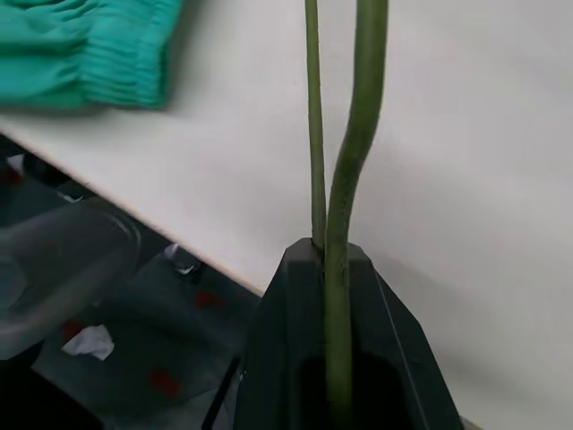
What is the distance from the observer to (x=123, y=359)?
33.80 inches

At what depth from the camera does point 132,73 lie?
121mm

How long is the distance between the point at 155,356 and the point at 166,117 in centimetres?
86.5

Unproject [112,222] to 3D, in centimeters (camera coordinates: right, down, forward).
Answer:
(-16.9, 0.7, 35.1)

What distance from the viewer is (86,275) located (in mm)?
310

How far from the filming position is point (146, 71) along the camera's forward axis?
0.122 m

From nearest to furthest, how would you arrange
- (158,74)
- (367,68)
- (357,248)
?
(367,68) → (357,248) → (158,74)

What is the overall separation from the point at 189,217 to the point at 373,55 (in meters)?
0.090

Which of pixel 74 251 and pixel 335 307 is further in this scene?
pixel 74 251

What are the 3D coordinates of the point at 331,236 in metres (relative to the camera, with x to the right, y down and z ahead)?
(0.009, 0.004, 0.066)

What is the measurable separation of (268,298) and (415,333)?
2.7cm

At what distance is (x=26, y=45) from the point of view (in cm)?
11.8

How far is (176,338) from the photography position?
0.863 m

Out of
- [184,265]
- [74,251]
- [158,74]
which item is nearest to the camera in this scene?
[158,74]

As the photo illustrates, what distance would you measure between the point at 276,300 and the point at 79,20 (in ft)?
0.396

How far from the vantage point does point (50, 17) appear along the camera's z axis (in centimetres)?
12.2

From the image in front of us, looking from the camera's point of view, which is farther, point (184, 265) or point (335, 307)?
point (184, 265)

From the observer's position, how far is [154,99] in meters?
0.124

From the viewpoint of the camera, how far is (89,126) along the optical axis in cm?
12.8

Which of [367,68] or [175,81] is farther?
[175,81]

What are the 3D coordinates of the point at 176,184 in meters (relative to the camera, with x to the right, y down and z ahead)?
(-0.038, -0.011, 0.126)

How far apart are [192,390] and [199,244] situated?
0.862 m

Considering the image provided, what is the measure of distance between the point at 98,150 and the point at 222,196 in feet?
0.159
